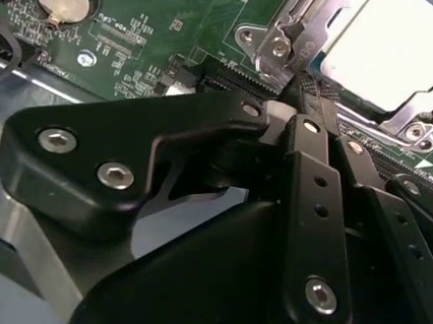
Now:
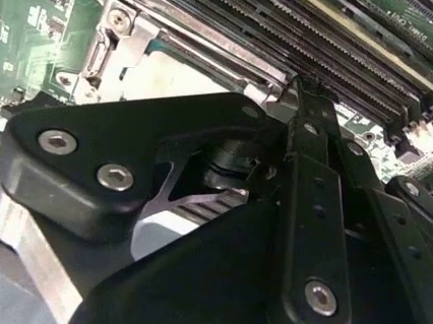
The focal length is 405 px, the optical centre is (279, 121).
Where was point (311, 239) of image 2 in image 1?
on the gripper
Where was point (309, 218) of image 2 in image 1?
on the gripper
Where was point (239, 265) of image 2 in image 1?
on the gripper
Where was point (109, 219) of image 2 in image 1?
on the gripper
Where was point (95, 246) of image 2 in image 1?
on the gripper
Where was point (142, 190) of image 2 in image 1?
on the gripper
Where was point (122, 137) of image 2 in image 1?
on the gripper
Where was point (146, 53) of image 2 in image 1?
out of view
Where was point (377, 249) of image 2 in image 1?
on the gripper
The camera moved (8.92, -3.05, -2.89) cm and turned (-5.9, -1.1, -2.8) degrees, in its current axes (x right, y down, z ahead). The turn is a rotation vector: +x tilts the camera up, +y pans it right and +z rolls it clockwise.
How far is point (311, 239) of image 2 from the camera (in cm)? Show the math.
Match in image 1: it moves with the camera, so can't triangulate
Estimated depth ≈ 7.3 cm
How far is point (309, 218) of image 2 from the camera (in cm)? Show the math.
Match in image 1: it moves with the camera, so can't triangulate
Estimated depth ≈ 7.8 cm
